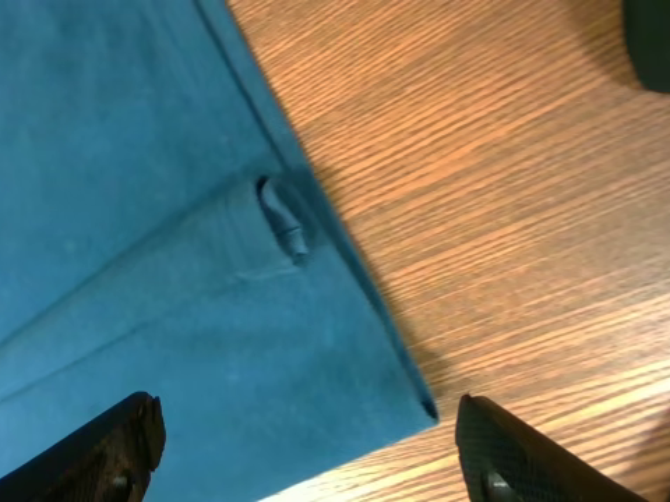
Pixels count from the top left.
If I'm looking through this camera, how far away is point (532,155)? It's 19.7cm away.
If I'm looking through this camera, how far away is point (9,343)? It's 25.9cm away.
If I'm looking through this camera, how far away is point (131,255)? It's 23.8cm away.
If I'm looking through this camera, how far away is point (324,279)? It's 21.9cm away.
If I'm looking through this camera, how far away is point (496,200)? It's 20.2cm away.
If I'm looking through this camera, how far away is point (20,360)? It's 25.8cm away.
